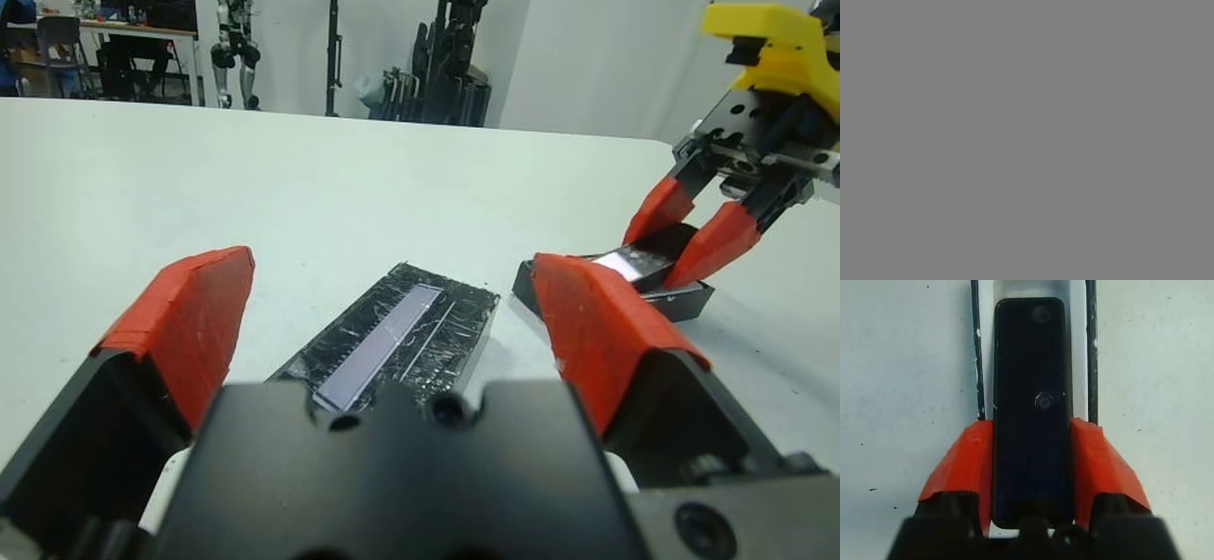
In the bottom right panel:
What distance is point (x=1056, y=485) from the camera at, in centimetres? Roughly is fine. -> 10 centimetres
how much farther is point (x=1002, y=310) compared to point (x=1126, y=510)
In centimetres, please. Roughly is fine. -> 5 centimetres
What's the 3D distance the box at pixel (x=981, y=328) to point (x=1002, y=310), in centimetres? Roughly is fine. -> 1 centimetre
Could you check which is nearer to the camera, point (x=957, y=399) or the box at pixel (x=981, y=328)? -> the box at pixel (x=981, y=328)
